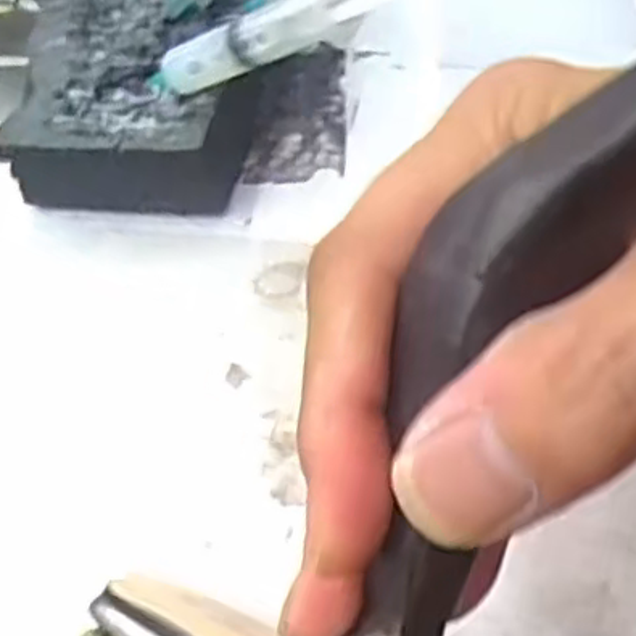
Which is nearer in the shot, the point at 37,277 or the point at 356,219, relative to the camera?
the point at 356,219

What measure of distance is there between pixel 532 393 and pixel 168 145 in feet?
0.734

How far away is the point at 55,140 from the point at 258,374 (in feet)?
0.355

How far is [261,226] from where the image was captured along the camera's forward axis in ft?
1.120

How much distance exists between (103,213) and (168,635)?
0.197 m

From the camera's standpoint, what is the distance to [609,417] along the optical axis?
122 mm

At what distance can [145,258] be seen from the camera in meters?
0.342

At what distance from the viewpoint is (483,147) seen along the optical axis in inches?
6.13

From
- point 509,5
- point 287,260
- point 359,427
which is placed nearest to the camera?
point 359,427

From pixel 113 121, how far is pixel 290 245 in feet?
0.255

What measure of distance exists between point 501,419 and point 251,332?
0.642 ft

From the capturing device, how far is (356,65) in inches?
15.23

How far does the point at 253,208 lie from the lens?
0.347 metres

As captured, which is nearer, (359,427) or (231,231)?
(359,427)

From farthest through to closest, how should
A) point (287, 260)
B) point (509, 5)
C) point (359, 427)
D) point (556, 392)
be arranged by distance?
point (509, 5), point (287, 260), point (359, 427), point (556, 392)

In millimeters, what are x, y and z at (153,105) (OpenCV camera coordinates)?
(-59, -77, 343)

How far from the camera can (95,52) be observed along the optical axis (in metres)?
0.360

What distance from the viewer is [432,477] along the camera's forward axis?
127mm

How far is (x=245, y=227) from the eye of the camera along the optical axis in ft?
1.122

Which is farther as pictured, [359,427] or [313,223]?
[313,223]

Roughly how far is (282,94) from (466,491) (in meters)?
0.275

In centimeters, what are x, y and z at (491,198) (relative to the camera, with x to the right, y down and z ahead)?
(2.6, -1.8, 14.1)

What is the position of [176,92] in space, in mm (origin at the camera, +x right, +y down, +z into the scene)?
(-50, -81, 339)
